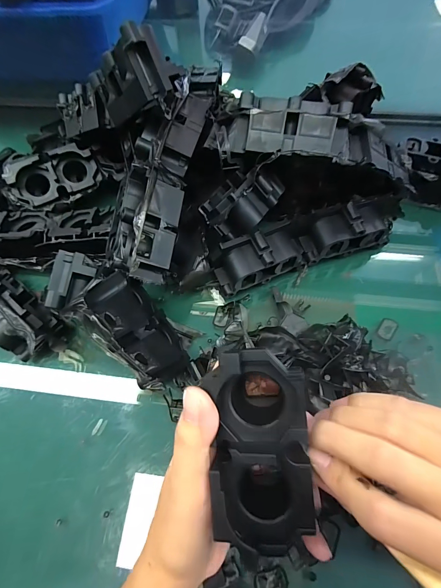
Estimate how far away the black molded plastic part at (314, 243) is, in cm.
33.0
